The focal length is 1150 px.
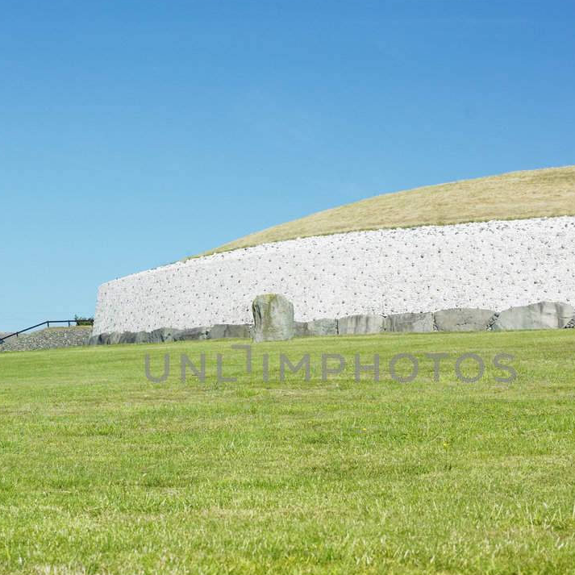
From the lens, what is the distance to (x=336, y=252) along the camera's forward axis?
195 feet

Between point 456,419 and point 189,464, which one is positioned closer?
point 189,464

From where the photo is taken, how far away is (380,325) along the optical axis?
4440cm

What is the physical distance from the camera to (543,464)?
10.3 meters

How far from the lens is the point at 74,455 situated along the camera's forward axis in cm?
1235

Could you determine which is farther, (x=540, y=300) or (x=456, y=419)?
(x=540, y=300)

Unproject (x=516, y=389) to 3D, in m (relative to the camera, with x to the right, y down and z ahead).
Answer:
(3.57, 1.60, 17.71)

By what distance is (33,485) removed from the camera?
10115 mm

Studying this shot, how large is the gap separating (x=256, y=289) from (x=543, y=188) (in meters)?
20.3

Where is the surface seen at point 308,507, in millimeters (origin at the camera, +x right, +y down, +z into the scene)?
(155, 1618, 8340)

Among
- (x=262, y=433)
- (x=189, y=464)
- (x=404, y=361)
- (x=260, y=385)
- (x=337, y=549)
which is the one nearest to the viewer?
(x=337, y=549)

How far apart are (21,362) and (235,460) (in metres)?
26.7

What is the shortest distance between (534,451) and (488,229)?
4735cm

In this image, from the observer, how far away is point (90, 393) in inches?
814

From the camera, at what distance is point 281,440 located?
12.9 m

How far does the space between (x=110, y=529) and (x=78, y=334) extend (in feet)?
195

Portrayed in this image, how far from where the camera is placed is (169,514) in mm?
8264

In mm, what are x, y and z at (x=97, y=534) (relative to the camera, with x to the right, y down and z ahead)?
(-1242, 1614, 7457)

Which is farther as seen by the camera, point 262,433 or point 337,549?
point 262,433

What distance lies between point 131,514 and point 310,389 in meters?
11.2

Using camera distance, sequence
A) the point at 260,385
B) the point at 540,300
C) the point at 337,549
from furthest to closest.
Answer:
1. the point at 540,300
2. the point at 260,385
3. the point at 337,549

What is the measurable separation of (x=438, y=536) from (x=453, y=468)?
3378 mm

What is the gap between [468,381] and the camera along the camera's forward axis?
19698 millimetres
